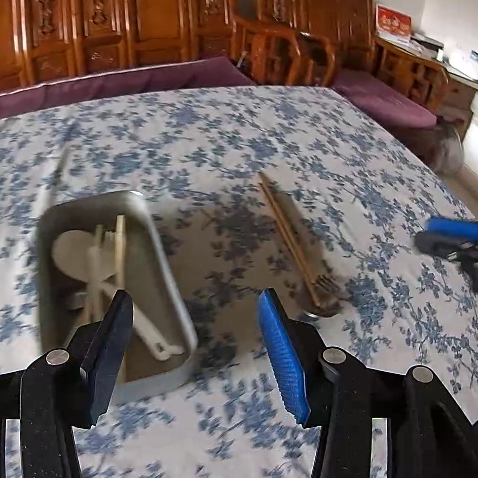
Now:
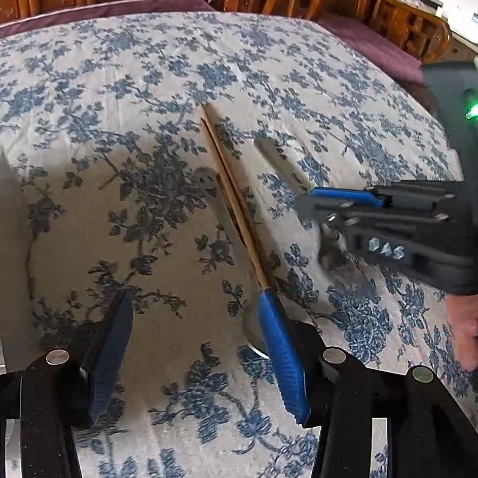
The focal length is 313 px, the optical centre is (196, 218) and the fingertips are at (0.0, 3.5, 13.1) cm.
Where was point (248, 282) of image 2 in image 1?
[300, 281]
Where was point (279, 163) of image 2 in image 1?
[310, 211]
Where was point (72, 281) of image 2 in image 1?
[197, 283]
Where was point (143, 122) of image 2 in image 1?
[220, 185]
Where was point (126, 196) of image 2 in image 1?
[220, 234]
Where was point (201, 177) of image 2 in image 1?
[264, 221]
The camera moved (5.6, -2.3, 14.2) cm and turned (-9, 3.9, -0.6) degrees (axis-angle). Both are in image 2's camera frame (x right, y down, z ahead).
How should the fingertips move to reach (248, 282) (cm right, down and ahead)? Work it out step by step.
Same point in image 1: (300, 281)
Lens distortion: too large to triangulate
Estimated depth ≈ 19.4 cm
Right of the camera ≈ 3.3 cm
Down from the camera ≈ 4.1 cm
From the fingertips = (right, down, depth) − fingertips = (3.3, 4.1, 19.4) − (0.0, 3.5, 13.1) = (3.3, 0.6, 6.3) cm
Between the fingers? no
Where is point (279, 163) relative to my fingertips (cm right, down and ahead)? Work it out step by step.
Same point in image 1: (310, 211)
Lens distortion: too large to triangulate
Estimated depth ≈ 26.5 cm
Right of the camera ≈ 7.3 cm
Down from the camera ≈ -4.9 cm
From the fingertips = (right, down, depth) − fingertips = (7.3, -4.9, 26.5) − (0.0, 3.5, 13.1) = (7.3, -8.4, 13.4) cm
Between the fingers? no
